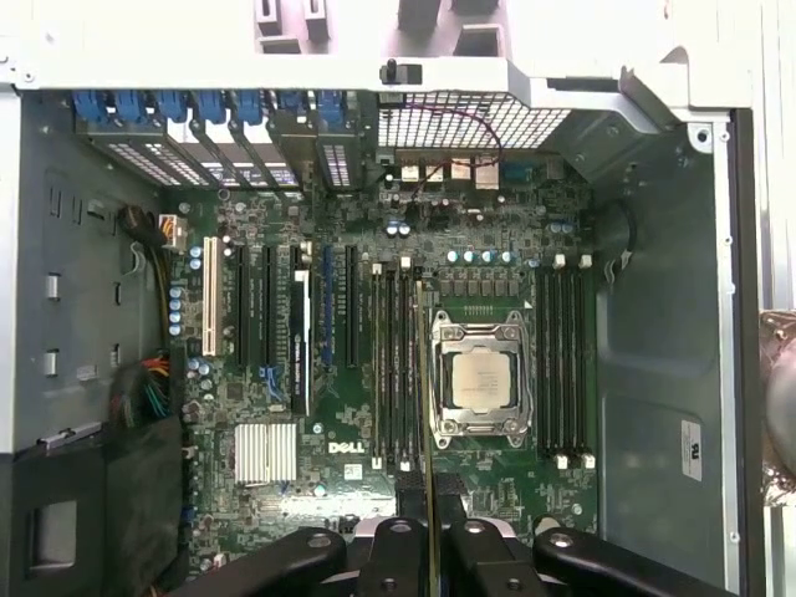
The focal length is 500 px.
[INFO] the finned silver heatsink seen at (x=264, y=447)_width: 4 cm
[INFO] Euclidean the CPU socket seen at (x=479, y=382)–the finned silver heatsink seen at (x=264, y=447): 16 cm
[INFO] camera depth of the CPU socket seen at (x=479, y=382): 37 cm
